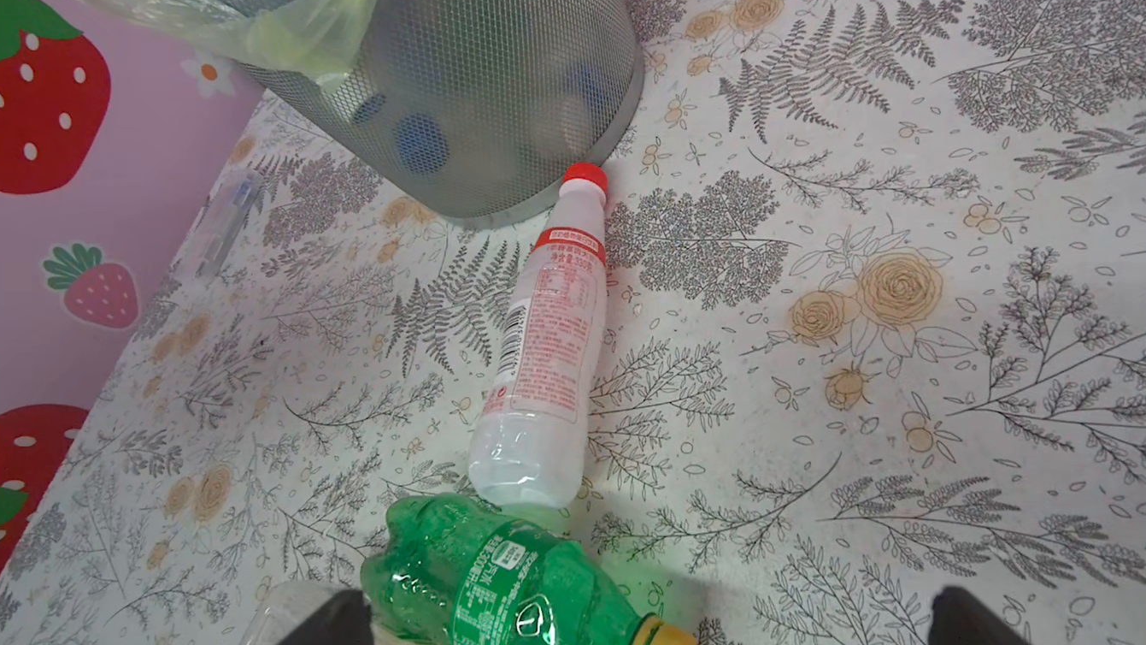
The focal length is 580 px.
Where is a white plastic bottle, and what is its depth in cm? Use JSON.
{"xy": [526, 457], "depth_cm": 26.3}
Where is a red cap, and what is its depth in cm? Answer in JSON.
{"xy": [584, 172], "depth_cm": 38.0}
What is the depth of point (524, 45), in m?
0.335
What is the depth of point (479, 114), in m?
0.345
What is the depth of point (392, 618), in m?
0.271
